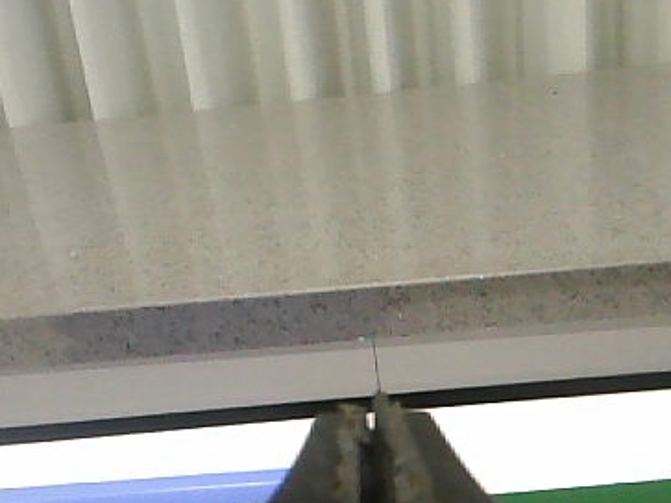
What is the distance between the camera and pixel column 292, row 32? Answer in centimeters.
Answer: 103.7
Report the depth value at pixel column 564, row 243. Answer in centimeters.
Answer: 59.5
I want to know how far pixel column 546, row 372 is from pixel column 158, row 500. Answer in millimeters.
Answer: 260
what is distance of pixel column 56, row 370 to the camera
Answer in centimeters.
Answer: 61.1
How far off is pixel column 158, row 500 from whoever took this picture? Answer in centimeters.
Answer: 50.3
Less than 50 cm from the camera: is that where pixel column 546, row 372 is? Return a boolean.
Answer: False
